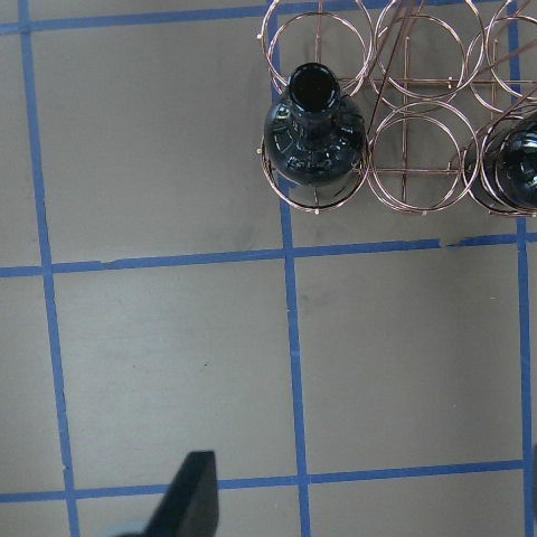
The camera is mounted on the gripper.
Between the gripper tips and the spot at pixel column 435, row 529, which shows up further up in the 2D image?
The gripper tips
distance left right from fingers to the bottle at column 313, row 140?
2.4 centimetres left
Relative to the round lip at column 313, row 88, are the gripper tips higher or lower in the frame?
Lower
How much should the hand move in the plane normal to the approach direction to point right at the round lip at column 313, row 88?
2.2 centimetres left, then 14.0 centimetres up
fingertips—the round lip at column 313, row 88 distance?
~18.4 centimetres
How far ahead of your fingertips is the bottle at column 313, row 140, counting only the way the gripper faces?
~17.9 centimetres
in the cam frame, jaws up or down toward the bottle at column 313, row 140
Up
